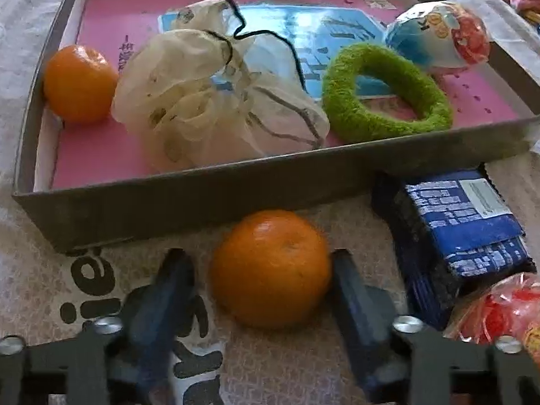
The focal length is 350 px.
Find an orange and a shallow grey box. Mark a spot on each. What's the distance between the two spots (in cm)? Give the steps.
Orange: at (272, 265), depth ≈ 9.9 cm
Shallow grey box: at (187, 199), depth ≈ 11.4 cm
Offset in the image plane ≈ 3.3 cm
Depth offset = 11.4 - 9.9 = 1.5 cm
Straight-line distance = √(offset in the image plane² + depth offset²) = √(3.3² + 1.5²) = 3.6 cm
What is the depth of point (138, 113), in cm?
11.9
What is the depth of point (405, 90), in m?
0.188
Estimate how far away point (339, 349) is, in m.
0.105
